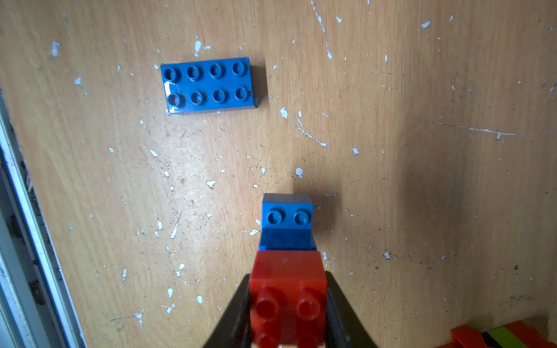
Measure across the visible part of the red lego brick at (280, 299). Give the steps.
Actual size ≈ 2.9 cm
Edge pixels: (250, 299), (325, 299)
Size in pixels = 325 - 250 = 75 px
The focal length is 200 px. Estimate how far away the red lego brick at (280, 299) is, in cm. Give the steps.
Depth = focal length * actual size / size in pixels = 200 * 2.9 / 75 = 7.7 cm
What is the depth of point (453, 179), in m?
0.18
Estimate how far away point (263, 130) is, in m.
0.17
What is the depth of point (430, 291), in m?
0.20
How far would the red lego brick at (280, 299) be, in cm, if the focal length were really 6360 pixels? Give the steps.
Depth = focal length * actual size / size in pixels = 6360 * 2.9 / 75 = 245.9 cm
